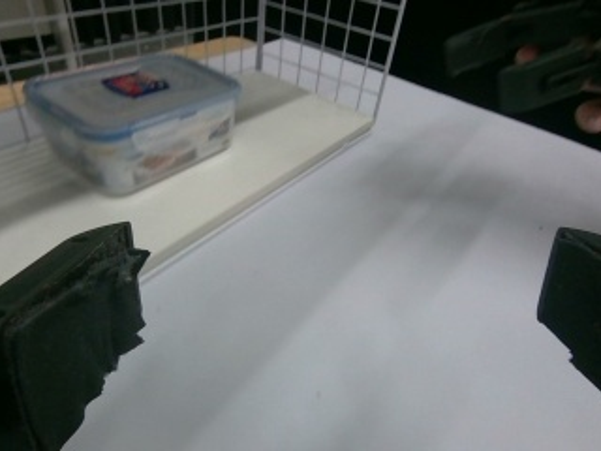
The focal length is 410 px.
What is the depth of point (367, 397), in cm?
19.7
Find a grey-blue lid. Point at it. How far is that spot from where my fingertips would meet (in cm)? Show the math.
Where the fingertips would meet: pixel (335, 252), depth ≈ 11.4 cm
Grey-blue lid: pixel (136, 123), depth ≈ 23.8 cm
Forward = object depth − fingertip depth = 23.8 − 11.4 = 12.4 cm
Right of the fingertips ≈ -10.6 cm
Down from the fingertips ≈ -6.8 cm
Distance = √(forward² + right² + down²) = √(12.4² + (-10.6)² + (-6.8)²) = 17.7 cm
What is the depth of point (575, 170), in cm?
41.6
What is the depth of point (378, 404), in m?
0.195
